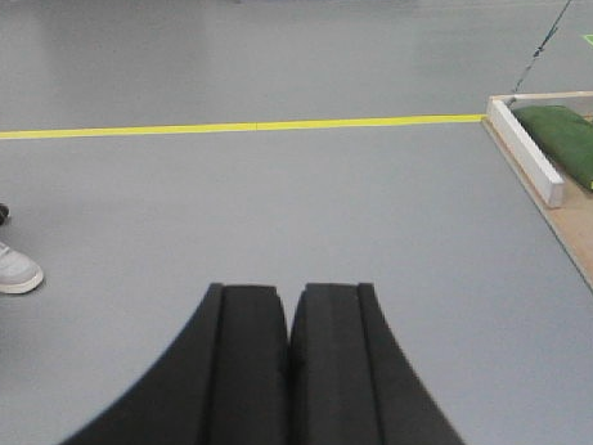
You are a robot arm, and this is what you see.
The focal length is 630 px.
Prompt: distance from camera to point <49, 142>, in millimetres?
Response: 2065 millimetres.

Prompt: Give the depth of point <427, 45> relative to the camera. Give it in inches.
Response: 104.5 inches.

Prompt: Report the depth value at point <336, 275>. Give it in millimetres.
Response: 1467 millimetres.

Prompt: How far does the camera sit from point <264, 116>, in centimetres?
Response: 217.2 centimetres.

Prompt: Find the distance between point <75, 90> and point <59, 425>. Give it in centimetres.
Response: 154.4 centimetres.

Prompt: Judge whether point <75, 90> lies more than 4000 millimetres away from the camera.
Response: No.

